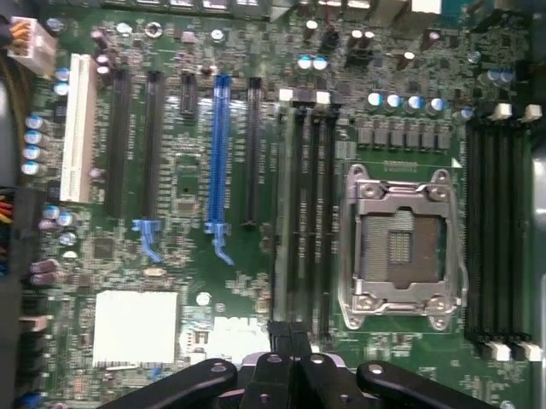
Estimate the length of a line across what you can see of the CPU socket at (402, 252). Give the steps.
True size ~ 8.3 cm
Edges: (402, 315), (404, 182)
Size in the image = sqrt((404 - 402)**2 + (315 - 182)**2) = 133 px
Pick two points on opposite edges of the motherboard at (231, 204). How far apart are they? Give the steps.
True size ~ 30.4 cm
Edges: (46, 204), (530, 204)
Size in the image = 530 - 46 = 484 px
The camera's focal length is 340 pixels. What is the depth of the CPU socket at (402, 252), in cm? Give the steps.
Distance from the camera = focal length * true size / size in the image = 340 * 8.3 / 133 = 21.2 cm
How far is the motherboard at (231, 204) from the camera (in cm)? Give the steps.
Distance from the camera = focal length * true size / size in the image = 340 * 30.4 / 484 = 21.4 cm
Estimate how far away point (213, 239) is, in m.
0.20
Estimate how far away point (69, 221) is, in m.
0.19
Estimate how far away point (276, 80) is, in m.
0.21
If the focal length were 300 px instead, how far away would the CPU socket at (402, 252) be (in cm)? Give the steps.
Distance from the camera = focal length * true size / size in the image = 300 * 8.3 / 133 = 18.7 cm
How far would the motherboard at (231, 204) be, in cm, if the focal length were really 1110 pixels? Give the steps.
Distance from the camera = focal length * true size / size in the image = 1110 * 30.4 / 484 = 69.7 cm
